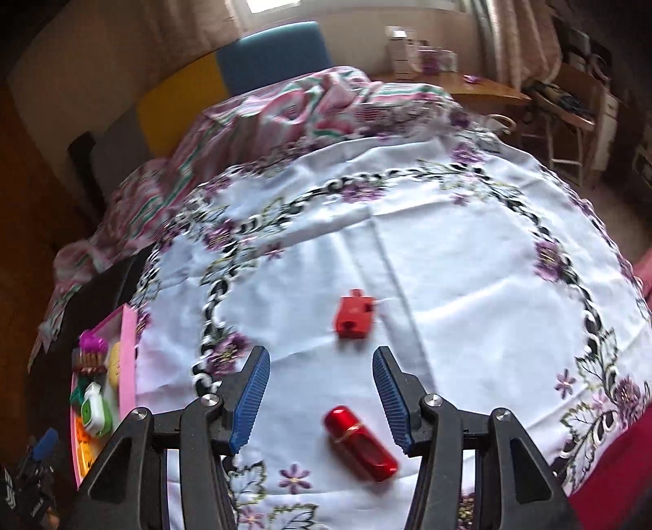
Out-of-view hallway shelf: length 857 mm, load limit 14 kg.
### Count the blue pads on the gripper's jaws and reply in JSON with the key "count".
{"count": 2}

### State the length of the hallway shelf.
The hallway shelf is 857 mm long.

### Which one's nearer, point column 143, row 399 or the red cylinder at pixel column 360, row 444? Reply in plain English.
Between point column 143, row 399 and the red cylinder at pixel column 360, row 444, the one more in the foreground is the red cylinder at pixel column 360, row 444.

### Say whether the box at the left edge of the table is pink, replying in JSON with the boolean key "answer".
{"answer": true}

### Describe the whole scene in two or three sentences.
A white tablecloth with purple flowers and dark looping trim covers a table, with a small red block and a shiny red cylinder lying on it. A pink box of colourful items sits at the left, and black gripper jaws reach in from the bottom. Behind the table are a chair back with yellow and blue sections, striped fabric, and a wooden table near a window.

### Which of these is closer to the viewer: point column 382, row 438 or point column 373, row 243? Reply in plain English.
Comparing point column 382, row 438 and point column 373, row 243, the smaller distance from the camera belongs to point column 382, row 438.

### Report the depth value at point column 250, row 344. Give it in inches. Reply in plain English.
Point column 250, row 344 appears at a camera distance of 10.0 inches.

